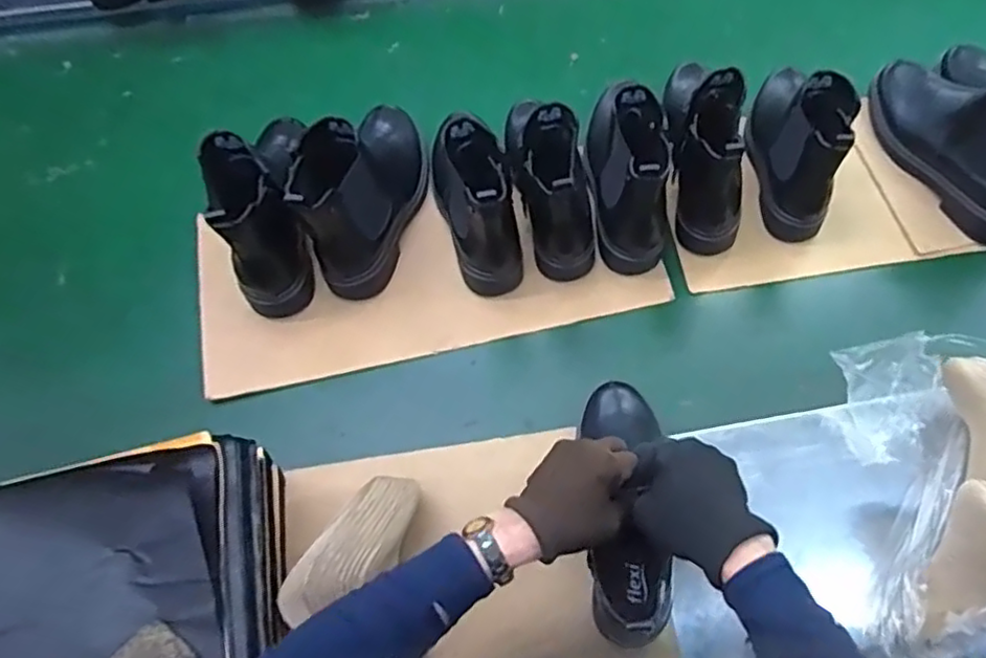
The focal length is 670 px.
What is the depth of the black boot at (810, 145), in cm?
78.6
